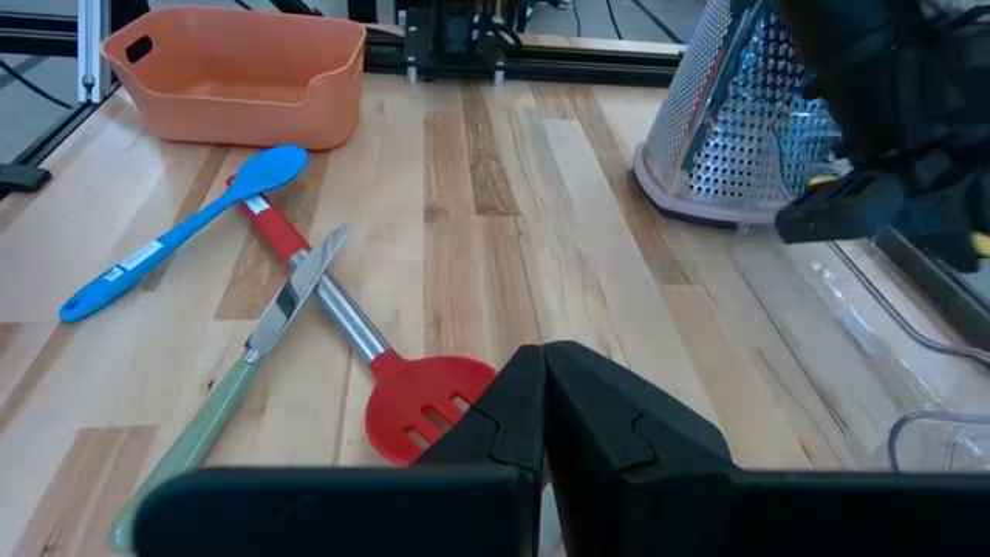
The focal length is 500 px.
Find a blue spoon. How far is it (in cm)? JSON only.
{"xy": [183, 235], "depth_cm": 35.2}
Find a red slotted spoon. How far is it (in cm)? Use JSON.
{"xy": [426, 410], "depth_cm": 27.1}
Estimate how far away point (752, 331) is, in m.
0.360
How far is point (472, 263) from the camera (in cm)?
38.3
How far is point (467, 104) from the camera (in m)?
0.582
